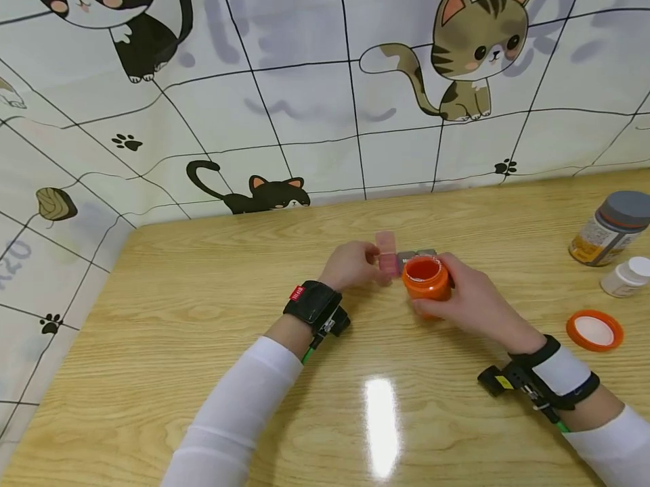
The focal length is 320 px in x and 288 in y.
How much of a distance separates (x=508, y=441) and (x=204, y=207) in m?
0.604

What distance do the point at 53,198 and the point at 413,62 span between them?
1.832ft

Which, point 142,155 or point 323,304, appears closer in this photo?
point 323,304

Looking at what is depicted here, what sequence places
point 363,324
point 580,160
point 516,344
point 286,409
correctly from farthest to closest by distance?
1. point 580,160
2. point 363,324
3. point 286,409
4. point 516,344

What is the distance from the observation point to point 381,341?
16.81 inches

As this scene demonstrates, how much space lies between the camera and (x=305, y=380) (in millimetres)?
410

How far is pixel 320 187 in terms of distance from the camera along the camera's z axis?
0.568 m

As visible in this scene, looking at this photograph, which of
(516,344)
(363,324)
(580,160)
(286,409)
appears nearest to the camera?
(516,344)

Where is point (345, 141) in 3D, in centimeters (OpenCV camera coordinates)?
(3.1, -17.0, 48.6)

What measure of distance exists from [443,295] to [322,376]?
190 mm

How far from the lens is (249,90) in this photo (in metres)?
0.415

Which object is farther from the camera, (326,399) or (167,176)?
(167,176)

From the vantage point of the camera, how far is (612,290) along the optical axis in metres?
0.400

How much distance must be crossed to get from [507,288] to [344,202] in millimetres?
315

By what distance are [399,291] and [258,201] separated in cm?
32.1

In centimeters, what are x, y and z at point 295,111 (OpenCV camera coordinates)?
(-4.0, -19.9, 43.8)

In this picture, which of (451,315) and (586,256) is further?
(586,256)

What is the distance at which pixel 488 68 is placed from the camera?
382 millimetres

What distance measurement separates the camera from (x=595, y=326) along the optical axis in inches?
14.64

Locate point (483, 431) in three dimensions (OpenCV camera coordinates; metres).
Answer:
(0.169, 0.223, 0.338)

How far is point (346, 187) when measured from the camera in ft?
1.848

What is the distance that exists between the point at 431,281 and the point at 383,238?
134 mm

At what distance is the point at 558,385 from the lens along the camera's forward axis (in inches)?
10.83
